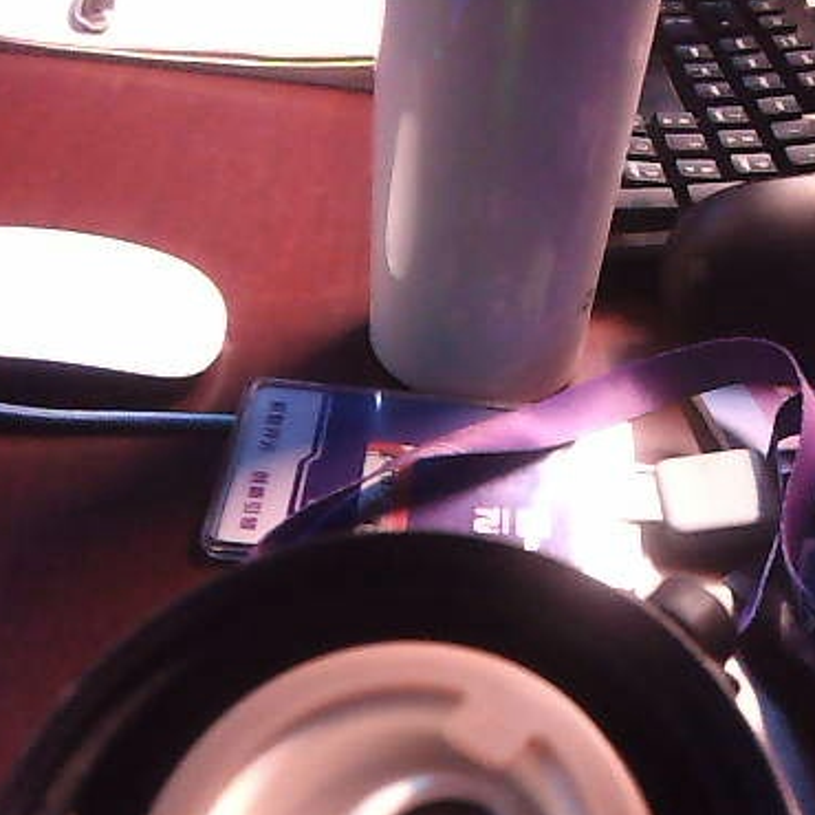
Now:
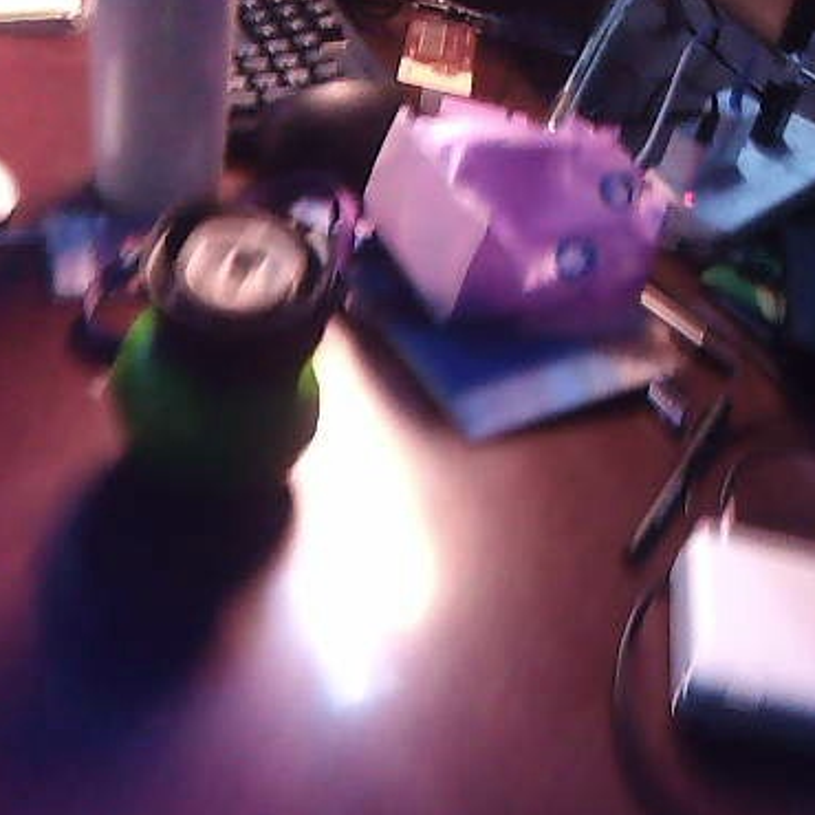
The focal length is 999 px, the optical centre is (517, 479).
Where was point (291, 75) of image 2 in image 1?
[744, 161]
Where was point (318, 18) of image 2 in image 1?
[803, 73]
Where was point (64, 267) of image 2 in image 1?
[243, 495]
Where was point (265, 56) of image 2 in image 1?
[703, 129]
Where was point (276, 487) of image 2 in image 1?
out of view
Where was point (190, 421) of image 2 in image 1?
out of view
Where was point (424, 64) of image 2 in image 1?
out of view
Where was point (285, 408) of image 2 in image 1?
out of view
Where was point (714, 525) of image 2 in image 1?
out of view
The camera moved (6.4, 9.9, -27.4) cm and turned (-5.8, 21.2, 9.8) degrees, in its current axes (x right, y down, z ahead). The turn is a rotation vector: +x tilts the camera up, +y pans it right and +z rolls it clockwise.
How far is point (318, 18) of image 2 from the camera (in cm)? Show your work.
Match in image 1: (803, 73)
Lens distortion: small
Without the rotation = (803, 73) rotated by (5.8, -21.2, -9.8) degrees = (348, -52)
Parallax in y = -52 − 18 = -70 px
Pixels from centre = -52 − 479 = -531 px
Depth = (focal length × move down − pixels from centre × move ahead) ÷ parallax = (999 × 9.9 − (-531) × (-27.4)) ÷ (-70) = (9890.1 − 14549.4) ÷ (-70) = -4659.3 ÷ (-70) = 66.6 cm
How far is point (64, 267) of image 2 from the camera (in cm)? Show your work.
Match in image 1: (243, 495)
Lens distortion: small
Without the rotation = (243, 495) rotated by (5.8, -21.2, -9.8) degrees = (-223, 478)
Parallax in x = -223 − 64 = -287 px
Pixels from centre = -223 − 517 = -740 px
Depth = (focal length × move right − pixels from centre × move ahead) ÷ parallax = (999 × 6.4 − (-740) × (-27.4)) ÷ (-287) = (6393.6 − 20276) ÷ (-287) = -13882.4 ÷ (-287) = 48.4 cm
